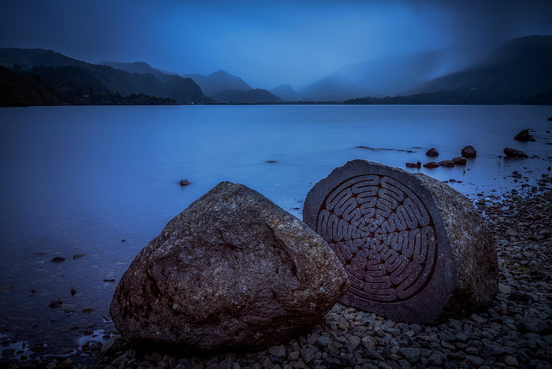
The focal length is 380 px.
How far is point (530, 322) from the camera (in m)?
4.555
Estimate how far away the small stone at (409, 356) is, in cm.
426.2
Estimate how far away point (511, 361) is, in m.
3.966
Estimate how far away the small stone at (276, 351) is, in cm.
439.1
